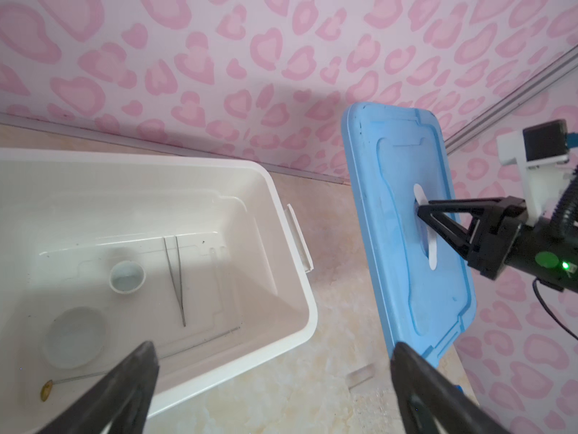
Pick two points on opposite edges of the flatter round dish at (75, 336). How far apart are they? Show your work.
True size ≈ 6.5 cm
Edges: (65, 312), (85, 364)
Size in pixels = √((85 − 65)² + (364 − 312)²) = 56 px
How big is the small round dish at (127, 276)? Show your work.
True size ≈ 4.5 cm
Edges: (127, 260), (127, 293)
Size in pixels = 293 − 260 = 33 px
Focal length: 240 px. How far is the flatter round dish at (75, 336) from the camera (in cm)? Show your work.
Distance from the camera = focal length × true size / size in pixels = 240 × 6.5 / 56 = 27.9 cm
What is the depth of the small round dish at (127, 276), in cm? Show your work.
Distance from the camera = focal length × true size / size in pixels = 240 × 4.5 / 33 = 32.7 cm
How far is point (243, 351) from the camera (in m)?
0.26
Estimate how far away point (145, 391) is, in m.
0.09
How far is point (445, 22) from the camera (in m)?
0.43
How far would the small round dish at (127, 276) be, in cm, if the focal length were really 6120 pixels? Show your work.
Distance from the camera = focal length × true size / size in pixels = 6120 × 4.5 / 33 = 834.5 cm
